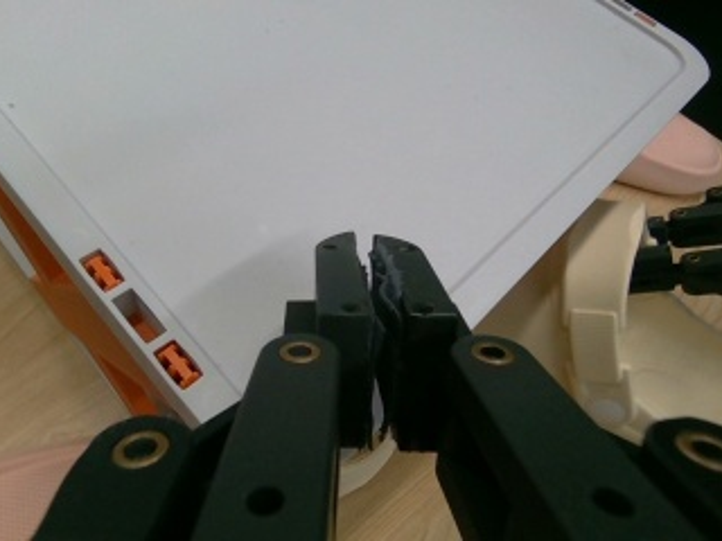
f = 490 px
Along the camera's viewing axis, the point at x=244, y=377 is 3.9 inches out.
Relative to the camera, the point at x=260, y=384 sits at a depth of 2.6 inches.
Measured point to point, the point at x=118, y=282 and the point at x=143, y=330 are 0.4 inches apart.
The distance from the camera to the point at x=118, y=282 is 3.9 inches.
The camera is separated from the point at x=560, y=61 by 7.5 inches.
